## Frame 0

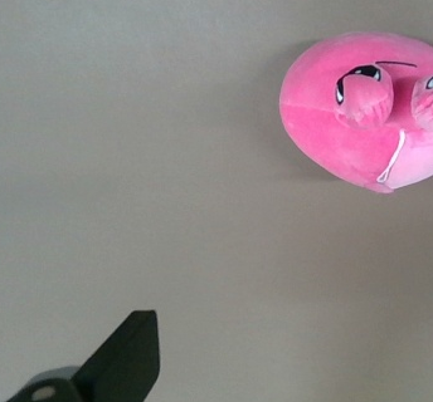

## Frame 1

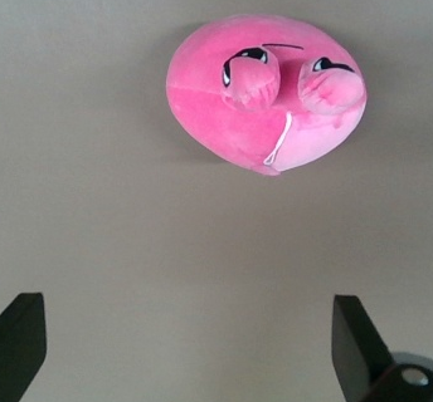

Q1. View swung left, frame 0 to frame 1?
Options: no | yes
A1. no

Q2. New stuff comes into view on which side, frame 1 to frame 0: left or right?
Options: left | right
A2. left

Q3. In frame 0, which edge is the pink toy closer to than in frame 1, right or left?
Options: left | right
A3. right

